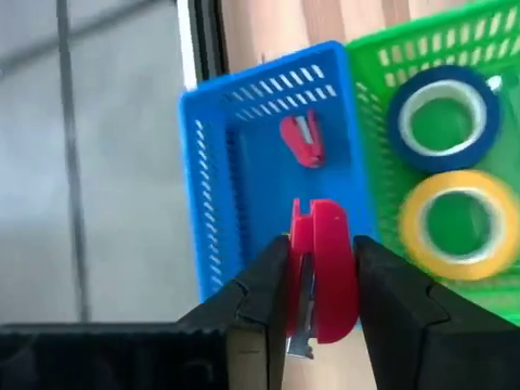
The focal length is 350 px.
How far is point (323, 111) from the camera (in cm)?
24.8
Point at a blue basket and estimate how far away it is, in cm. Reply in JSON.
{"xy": [248, 178], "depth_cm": 26.5}
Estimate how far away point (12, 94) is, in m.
1.815
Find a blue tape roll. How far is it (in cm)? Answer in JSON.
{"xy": [462, 156], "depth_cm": 19.3}
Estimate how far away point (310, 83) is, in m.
0.220
